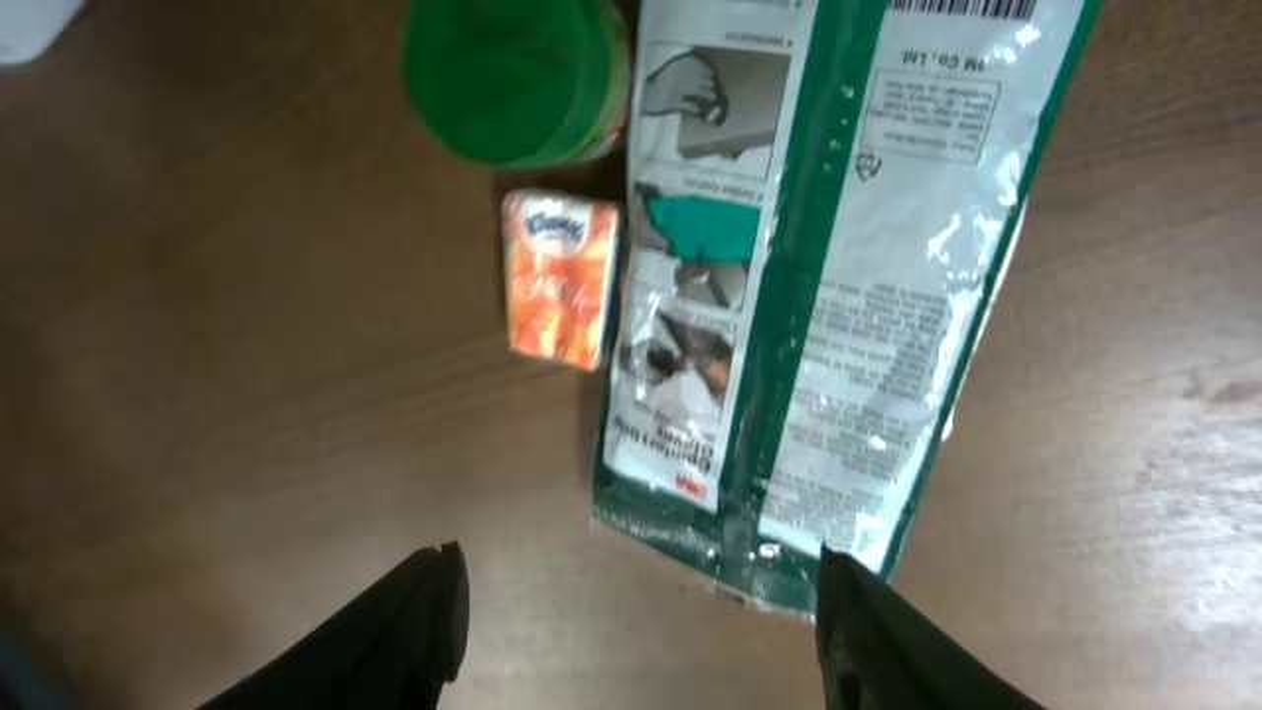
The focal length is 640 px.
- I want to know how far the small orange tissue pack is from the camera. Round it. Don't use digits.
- twenty-seven centimetres
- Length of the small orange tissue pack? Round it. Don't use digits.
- seven centimetres
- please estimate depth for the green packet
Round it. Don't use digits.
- twenty centimetres
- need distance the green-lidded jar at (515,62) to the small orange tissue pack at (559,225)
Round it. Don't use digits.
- eight centimetres
